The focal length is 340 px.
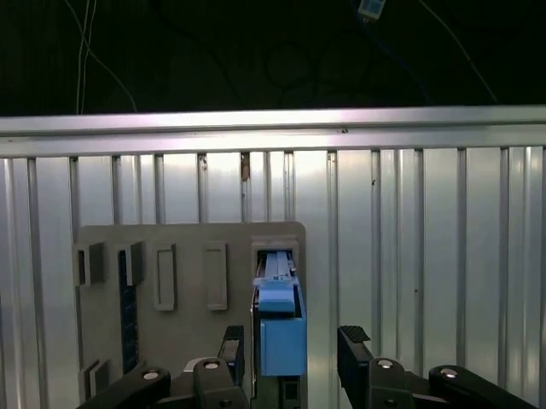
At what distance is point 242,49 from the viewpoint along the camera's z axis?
1.10 m

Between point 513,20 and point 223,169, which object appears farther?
point 513,20

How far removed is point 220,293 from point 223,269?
0.02 m

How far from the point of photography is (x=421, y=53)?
3.587 ft

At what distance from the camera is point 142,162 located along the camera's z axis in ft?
1.03

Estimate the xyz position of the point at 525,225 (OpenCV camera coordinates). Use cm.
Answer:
(23.8, 1.6, 31.4)

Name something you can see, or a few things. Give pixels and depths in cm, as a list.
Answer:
- holder plate (188, 256): 30.6 cm

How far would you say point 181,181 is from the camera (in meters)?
0.31

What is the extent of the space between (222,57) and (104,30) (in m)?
0.41

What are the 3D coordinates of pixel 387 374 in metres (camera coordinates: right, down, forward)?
(0.037, 0.052, 0.106)

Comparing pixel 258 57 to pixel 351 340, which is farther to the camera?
pixel 258 57

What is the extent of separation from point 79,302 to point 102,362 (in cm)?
6.0

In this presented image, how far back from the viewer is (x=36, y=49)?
3.679ft

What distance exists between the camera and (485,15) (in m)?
1.09

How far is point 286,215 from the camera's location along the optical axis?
315 millimetres

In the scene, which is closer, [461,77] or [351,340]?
[351,340]

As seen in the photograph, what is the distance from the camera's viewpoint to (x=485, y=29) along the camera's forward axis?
42.89 inches

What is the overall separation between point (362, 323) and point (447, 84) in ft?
3.44
